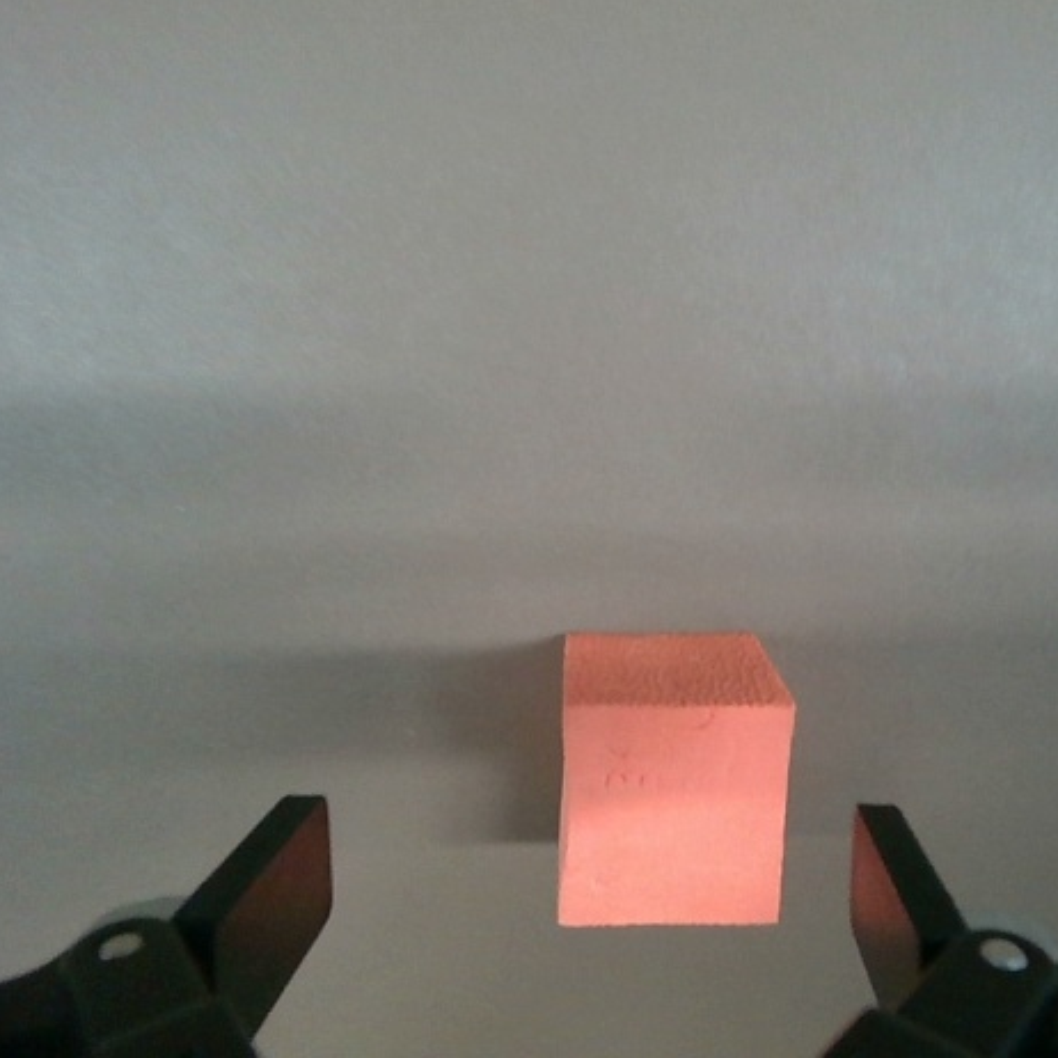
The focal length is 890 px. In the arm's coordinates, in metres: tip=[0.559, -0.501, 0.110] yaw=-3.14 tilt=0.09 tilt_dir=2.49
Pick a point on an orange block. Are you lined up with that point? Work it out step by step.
Orange block: at (678, 720)
Where the gripper would land: (589, 738)
Error right in the image ≈ 0.022 m
Error up in the image ≈ 0.004 m
Image right, in the arm's axes = (cos(yaw), sin(yaw)) = (cos(-3.14), sin(-3.14)) = (-1.000, -0.002)
Image up, in the arm's axes = (-sin(yaw), cos(yaw)) = (0.002, -1.000)
Move = error right × image right + error up × image up = 0.022 × (-1.000, -0.002) + 0.004 × (0.002, -1.000) = (-0.022, -0.004) m
Goal = tip + move = (0.559, -0.501) + (-0.022, -0.004) = (0.537, -0.505) m
Length of the move = √((-0.022)² + (-0.004)²) = 0.022 m
Lined up (within 0.02 m)? 0.022 ≥ 0.02, so no
